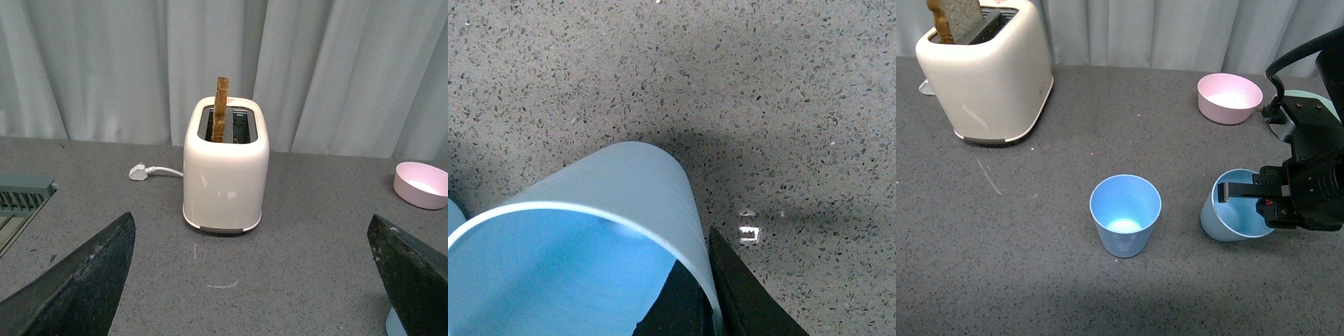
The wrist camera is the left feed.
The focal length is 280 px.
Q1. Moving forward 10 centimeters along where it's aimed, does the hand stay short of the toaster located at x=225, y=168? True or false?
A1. True.

